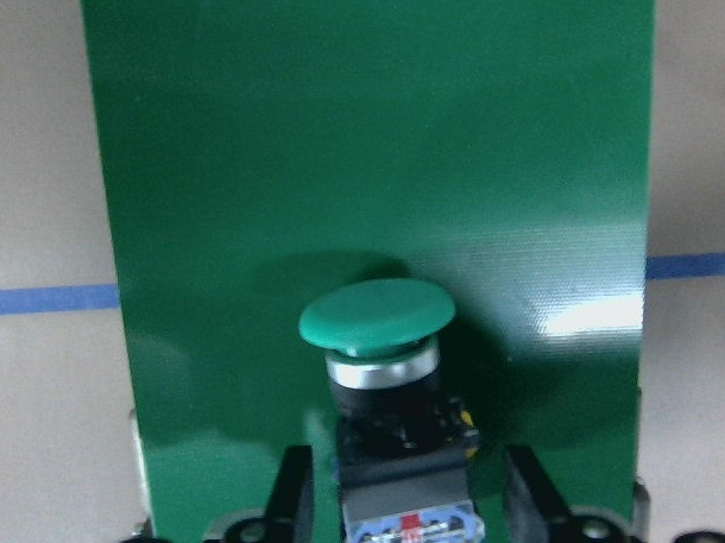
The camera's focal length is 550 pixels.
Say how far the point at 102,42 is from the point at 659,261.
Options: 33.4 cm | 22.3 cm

22.3 cm

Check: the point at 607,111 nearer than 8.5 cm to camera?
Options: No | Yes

No

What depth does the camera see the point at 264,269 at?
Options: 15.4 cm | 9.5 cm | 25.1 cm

15.4 cm

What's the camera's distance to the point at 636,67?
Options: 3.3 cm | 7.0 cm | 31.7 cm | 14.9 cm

14.9 cm

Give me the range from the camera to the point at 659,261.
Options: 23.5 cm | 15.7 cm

23.5 cm

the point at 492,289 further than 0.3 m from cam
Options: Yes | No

No

